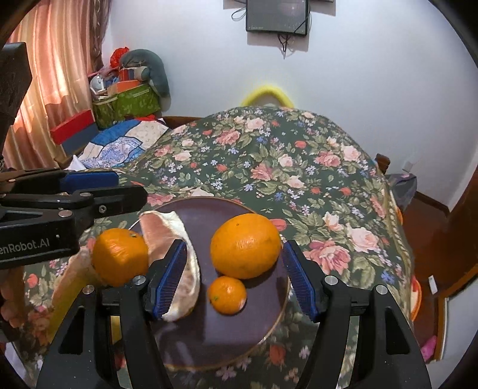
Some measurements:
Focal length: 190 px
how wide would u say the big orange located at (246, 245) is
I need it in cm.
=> roughly 6.2 cm
